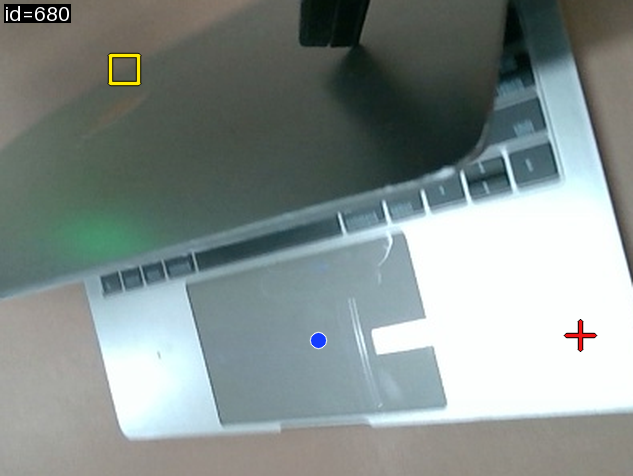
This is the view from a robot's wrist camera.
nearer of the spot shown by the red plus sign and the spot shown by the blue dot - The spot shown by the red plus sign.
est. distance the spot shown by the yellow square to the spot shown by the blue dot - 195 mm.
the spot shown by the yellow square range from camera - 360 mm.
